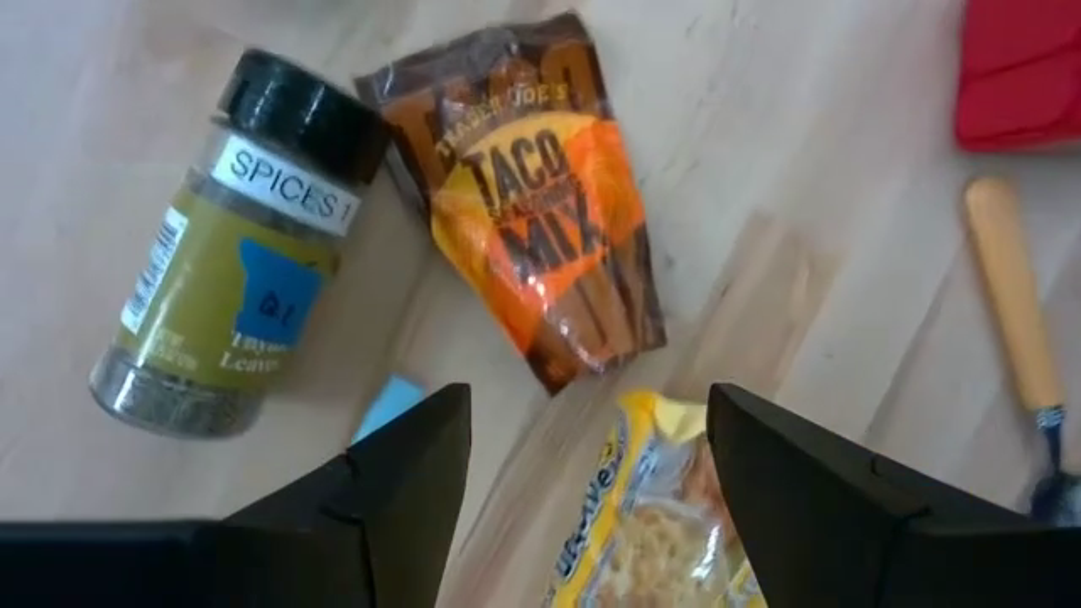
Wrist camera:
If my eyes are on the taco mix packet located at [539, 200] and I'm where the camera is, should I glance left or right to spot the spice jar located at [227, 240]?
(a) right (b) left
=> (b)
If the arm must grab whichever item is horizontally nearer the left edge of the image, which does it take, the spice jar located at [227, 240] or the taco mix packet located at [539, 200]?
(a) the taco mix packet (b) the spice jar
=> (b)
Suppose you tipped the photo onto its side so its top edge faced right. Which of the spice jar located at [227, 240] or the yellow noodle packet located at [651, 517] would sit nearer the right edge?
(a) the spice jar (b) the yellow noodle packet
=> (a)
